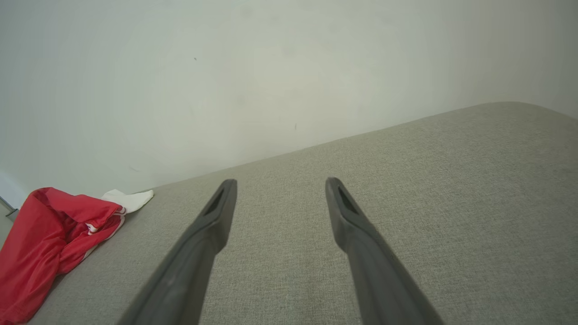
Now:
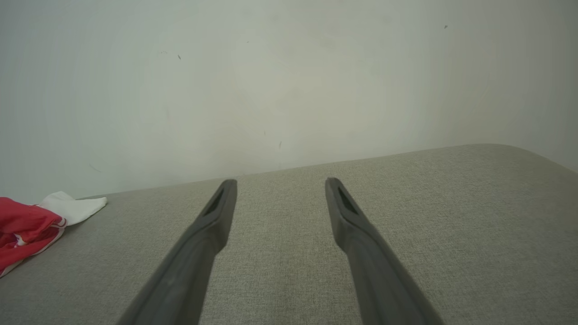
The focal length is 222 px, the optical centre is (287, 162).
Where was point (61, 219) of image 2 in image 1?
[122, 208]
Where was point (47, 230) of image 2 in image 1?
[111, 218]
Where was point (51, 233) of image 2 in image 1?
[115, 221]
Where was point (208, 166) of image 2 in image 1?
[233, 155]
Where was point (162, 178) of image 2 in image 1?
[194, 170]
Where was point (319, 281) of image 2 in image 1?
hidden
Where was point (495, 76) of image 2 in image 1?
[498, 35]
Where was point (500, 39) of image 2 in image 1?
out of view
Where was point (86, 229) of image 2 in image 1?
[143, 215]
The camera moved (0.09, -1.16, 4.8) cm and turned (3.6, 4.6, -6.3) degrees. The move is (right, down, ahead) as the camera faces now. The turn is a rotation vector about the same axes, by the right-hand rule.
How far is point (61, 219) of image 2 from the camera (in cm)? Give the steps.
In image 1: (122, 208)
Lens distortion: too large to triangulate
Depth: about 31.7 cm
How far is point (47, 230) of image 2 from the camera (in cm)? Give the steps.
In image 1: (111, 218)
Lens distortion: too large to triangulate
Depth: about 31.3 cm
